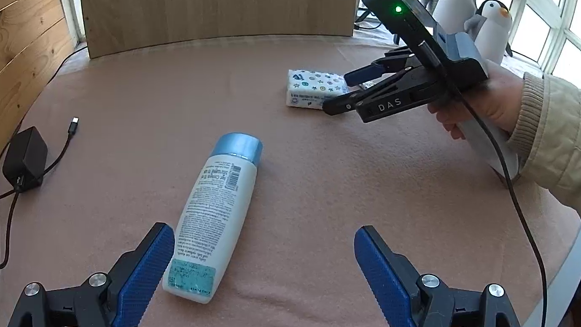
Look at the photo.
> The white bottle @ column 217, row 216: how wide? Give it in cm.
Roughly 4.6 centimeters.
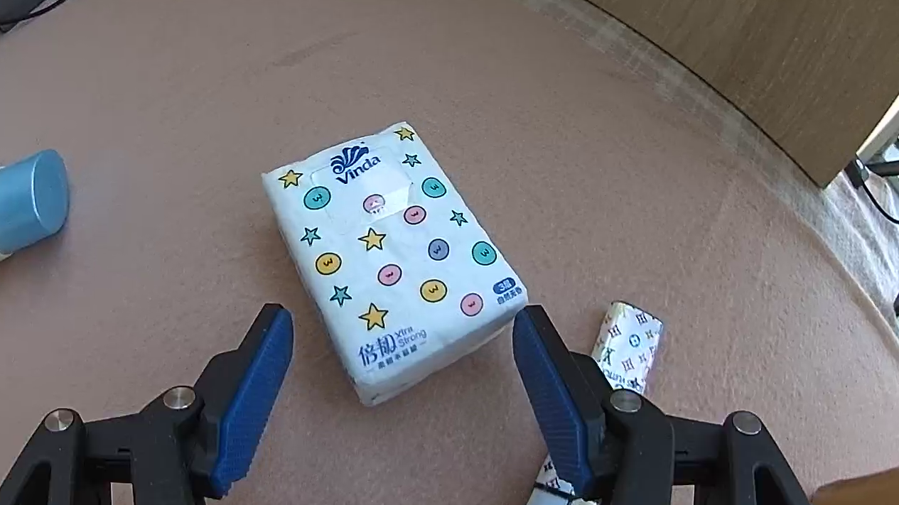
> The white tissue pack @ column 391, row 261: how wide? Give it in cm.
Roughly 5.2 centimeters.
